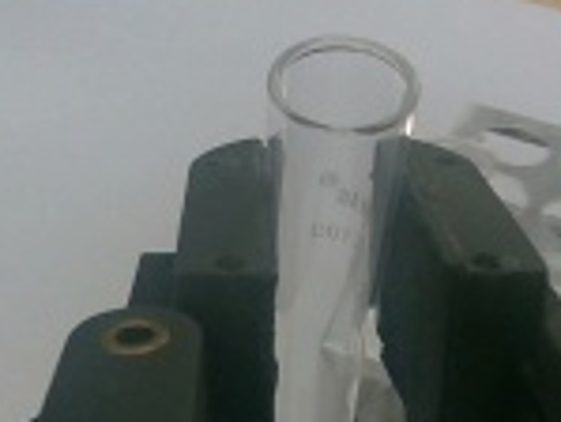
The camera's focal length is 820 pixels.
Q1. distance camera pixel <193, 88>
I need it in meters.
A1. About 0.378 meters from the camera.

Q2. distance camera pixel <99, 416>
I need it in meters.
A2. About 0.062 meters from the camera.

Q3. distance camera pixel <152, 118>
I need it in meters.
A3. About 0.359 meters from the camera.

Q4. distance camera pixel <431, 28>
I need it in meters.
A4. About 0.423 meters from the camera.

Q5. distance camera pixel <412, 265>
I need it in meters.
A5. About 0.088 meters from the camera.

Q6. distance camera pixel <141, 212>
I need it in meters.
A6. About 0.311 meters from the camera.

